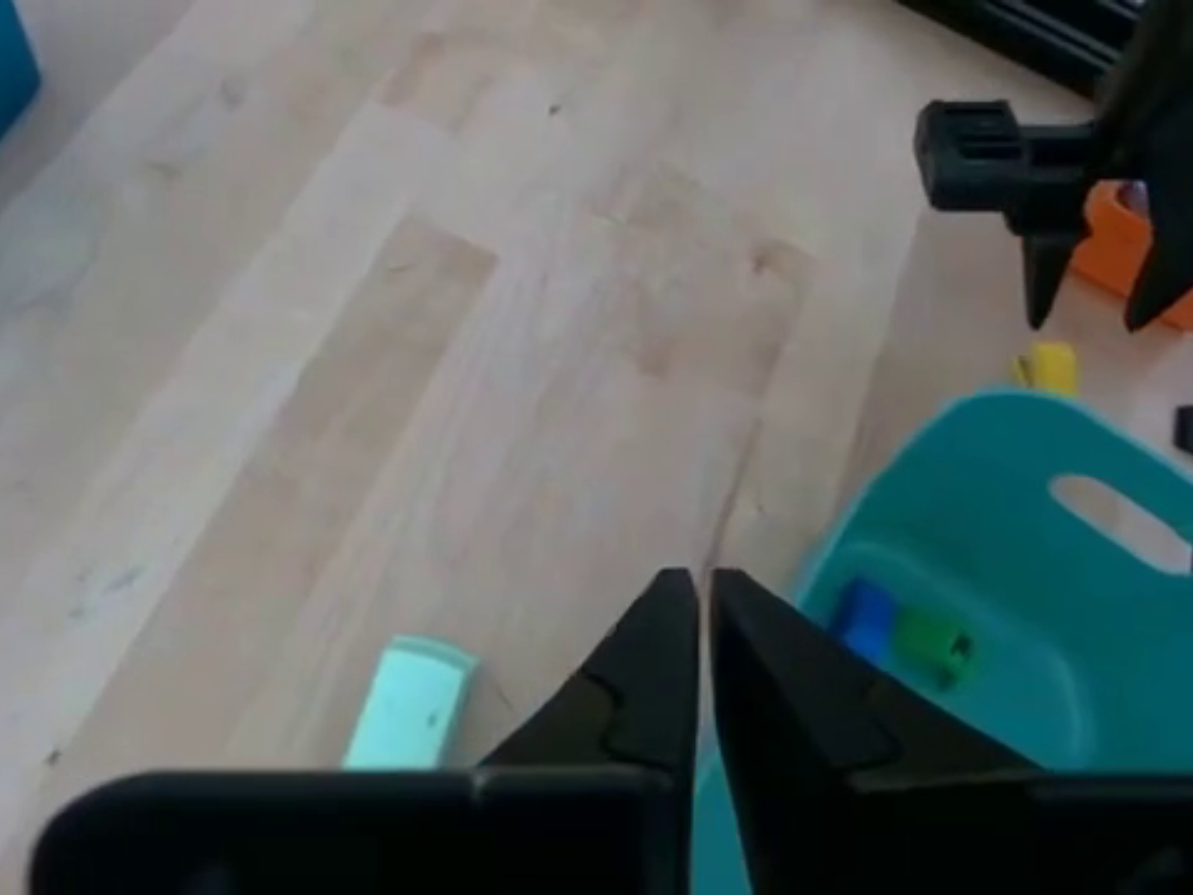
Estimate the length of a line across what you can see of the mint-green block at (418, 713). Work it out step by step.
Actual span: about 3.0 cm
Edge pixels: (367, 696), (456, 726)
Span in pixels = sqrt((456 - 367)^2 + (726 - 696)^2) = 94 px
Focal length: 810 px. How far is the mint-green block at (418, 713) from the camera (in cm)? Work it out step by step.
Depth = focal length * actual span / span in pixels = 810 * 3.0 / 94 = 25.9 cm
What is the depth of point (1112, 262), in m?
0.428
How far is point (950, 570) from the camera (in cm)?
35.3
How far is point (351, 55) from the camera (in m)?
0.396
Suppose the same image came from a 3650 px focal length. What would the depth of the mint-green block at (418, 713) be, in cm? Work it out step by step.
Depth = focal length * actual span / span in pixels = 3650 * 3.0 / 94 = 116.5 cm
